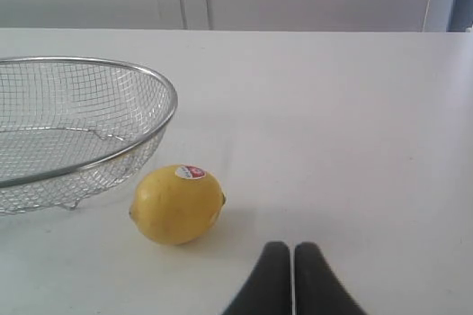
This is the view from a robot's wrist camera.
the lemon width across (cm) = 6.3
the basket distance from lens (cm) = 39.3
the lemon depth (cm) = 32.1
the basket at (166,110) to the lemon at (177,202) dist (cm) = 10.7
